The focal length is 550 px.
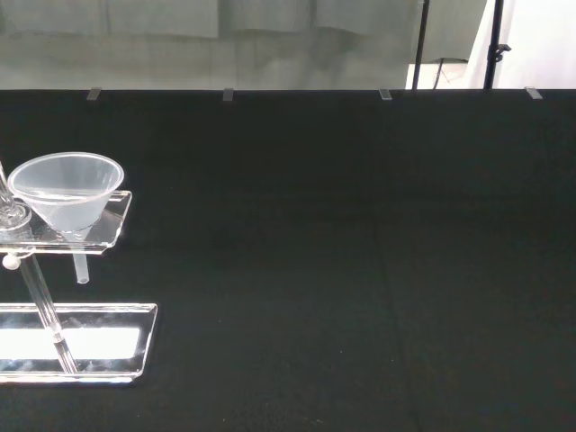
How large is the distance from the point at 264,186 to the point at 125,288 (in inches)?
10.13

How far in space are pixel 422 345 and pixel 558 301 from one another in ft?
0.602

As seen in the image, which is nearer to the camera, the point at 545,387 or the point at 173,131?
the point at 545,387

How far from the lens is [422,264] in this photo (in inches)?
27.35

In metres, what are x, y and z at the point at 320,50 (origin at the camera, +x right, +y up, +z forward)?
(0.070, 0.380, 1.262)

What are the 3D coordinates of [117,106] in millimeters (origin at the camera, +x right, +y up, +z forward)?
(-308, 197, 985)

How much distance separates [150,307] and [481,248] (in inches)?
16.64

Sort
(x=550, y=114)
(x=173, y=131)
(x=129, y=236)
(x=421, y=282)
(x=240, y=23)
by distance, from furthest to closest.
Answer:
(x=240, y=23) > (x=550, y=114) > (x=173, y=131) > (x=129, y=236) > (x=421, y=282)

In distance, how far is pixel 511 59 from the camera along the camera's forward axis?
126.2 centimetres

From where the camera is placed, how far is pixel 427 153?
2.911 feet

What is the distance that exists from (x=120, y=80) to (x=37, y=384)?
88.7 cm

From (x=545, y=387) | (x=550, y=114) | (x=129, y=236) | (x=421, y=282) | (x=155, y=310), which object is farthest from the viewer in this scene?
(x=550, y=114)

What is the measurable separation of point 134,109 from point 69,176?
0.528 metres

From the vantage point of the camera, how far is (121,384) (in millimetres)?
556

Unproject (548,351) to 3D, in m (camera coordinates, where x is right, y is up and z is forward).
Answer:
(0.278, -0.145, 0.598)

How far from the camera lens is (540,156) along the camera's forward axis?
886mm

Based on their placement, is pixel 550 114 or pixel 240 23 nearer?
pixel 550 114

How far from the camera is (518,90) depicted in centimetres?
105.6

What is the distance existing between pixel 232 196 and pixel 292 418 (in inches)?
14.03

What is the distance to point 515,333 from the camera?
615mm

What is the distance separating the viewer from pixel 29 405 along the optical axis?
538mm

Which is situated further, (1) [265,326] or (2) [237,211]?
(2) [237,211]

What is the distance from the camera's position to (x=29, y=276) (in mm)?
523
